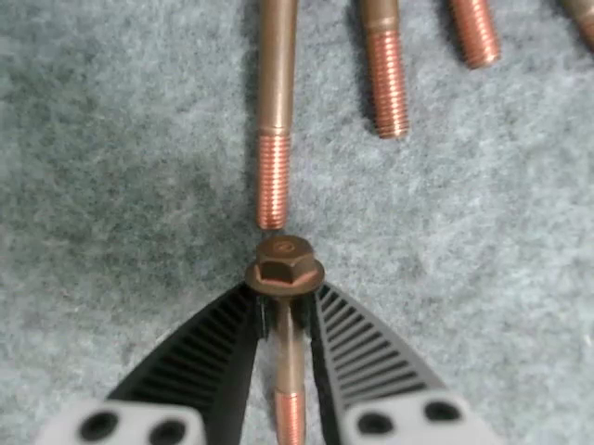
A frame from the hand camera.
**Question:** Could you figure out which of the copper bolt located at <286, 275> and the surface at <585, 378> is farther away? Format: JSON
**Answer:** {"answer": "surface at <585, 378>"}

**Question:** what's the real distance the copper bolt located at <286, 275> to the surface at <99, 277>
[cm] Format: JSON
**Answer:** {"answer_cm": 6.6}

**Question:** What is the depth value of the surface at <80, 288> (cm)? Format: JSON
**Answer:** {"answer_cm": 13.6}

**Question:** Estimate the camera's range to the surface at <323, 241>. [cm] Format: JSON
**Answer:** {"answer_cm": 12.9}

**Question:** distance from camera to the surface at <537, 211> (cm)? Format: JSON
**Answer:** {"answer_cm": 12.3}

**Question:** What depth does the camera see the surface at <483, 231> at (cm)? Format: JSON
**Answer:** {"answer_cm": 12.5}

**Question:** From where this photo was taken, how far away is the surface at <99, 277> (cm)? Format: JSON
**Answer:** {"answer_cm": 13.5}

